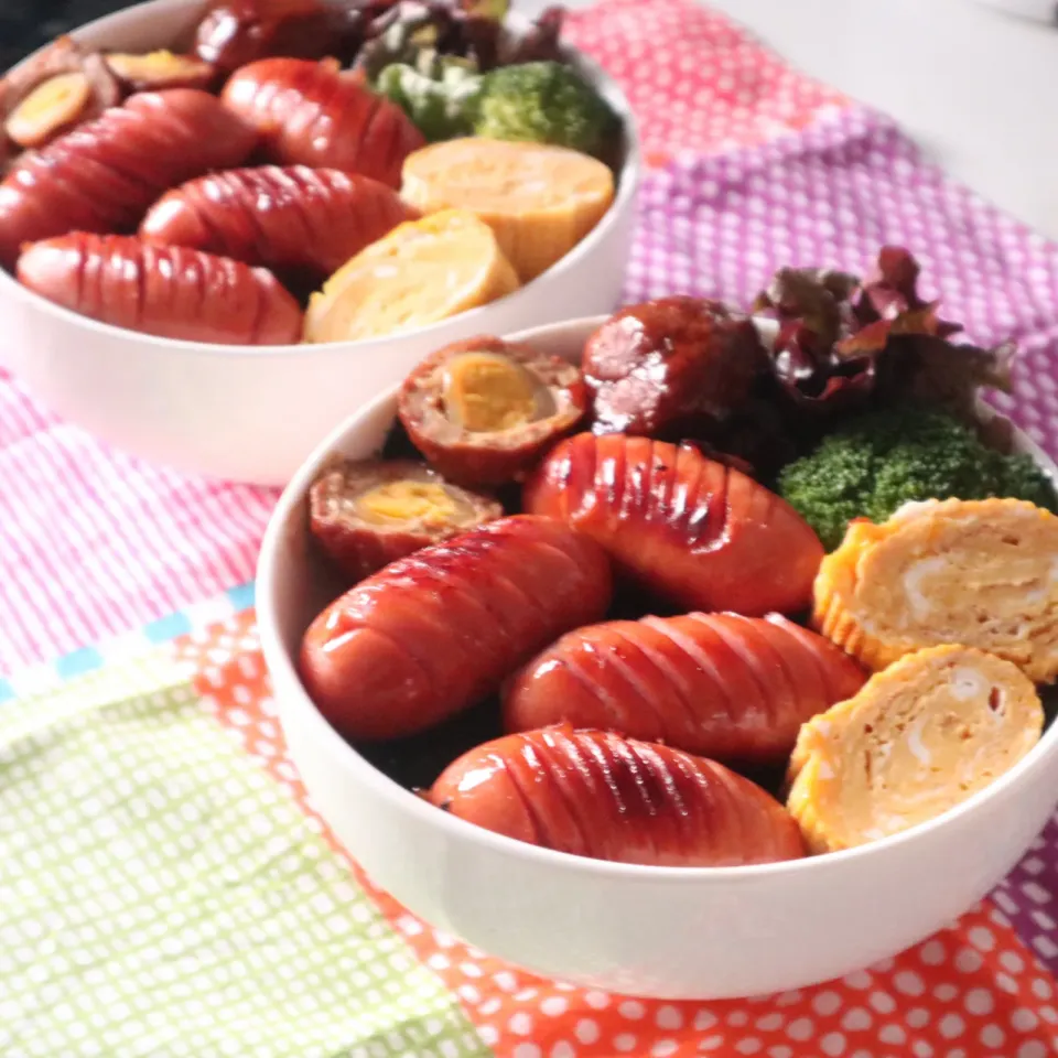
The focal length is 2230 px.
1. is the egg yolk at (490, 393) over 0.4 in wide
Yes.
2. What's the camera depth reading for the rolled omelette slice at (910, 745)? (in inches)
Roughly 16.3 in.
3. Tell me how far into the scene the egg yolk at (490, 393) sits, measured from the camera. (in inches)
Roughly 18.7 in.
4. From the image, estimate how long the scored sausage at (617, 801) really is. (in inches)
Roughly 2.5 in.
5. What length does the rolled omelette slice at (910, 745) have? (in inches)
Roughly 2.0 in.
